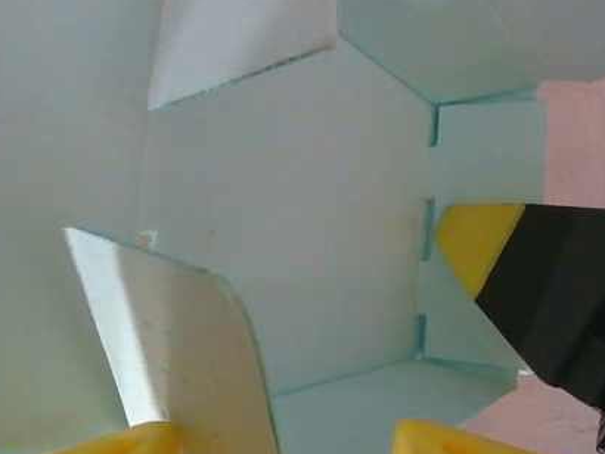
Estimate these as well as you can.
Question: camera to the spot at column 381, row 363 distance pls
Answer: Somewhere near 204 millimetres.

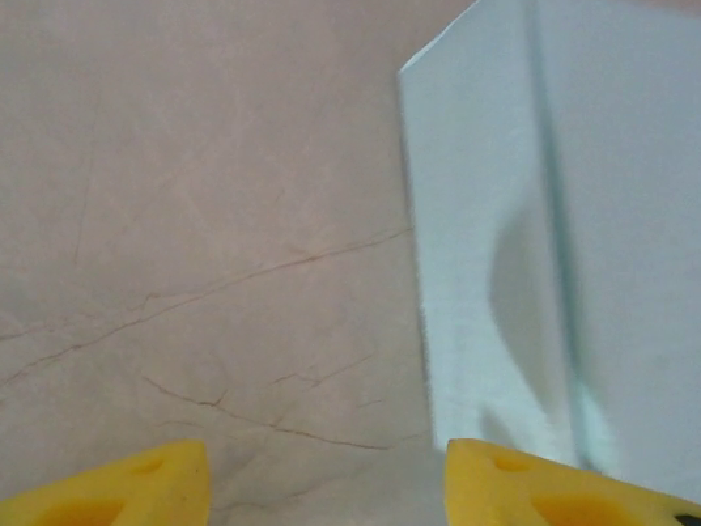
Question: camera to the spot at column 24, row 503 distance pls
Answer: Somewhere near 65 millimetres.

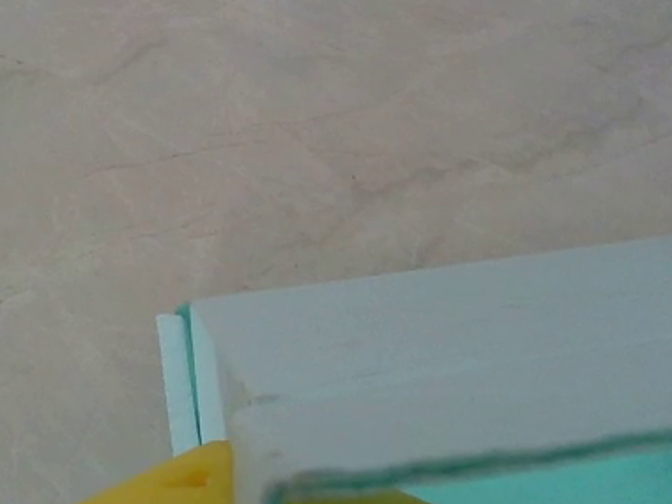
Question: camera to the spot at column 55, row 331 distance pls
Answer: Somewhere near 203 millimetres.

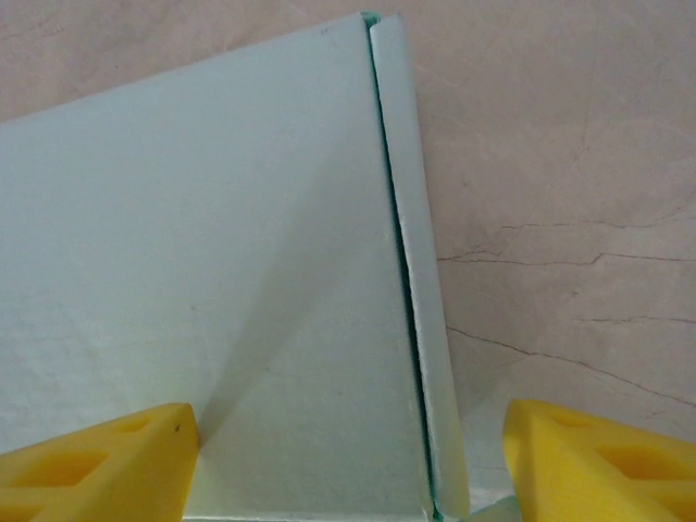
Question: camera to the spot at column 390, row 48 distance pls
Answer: Somewhere near 81 millimetres.

